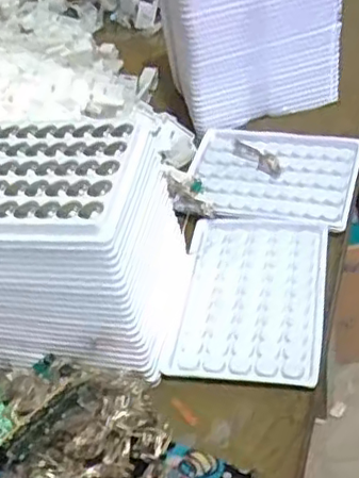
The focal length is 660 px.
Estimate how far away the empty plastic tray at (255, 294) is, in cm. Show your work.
Edges: (246, 219), (246, 383)
Actual size ≈ 10.8 cm
Apparent size = 383 − 219 = 164 px
Depth = focal length × actual size / apparent size = 660 × 10.8 / 164 = 43.5 cm
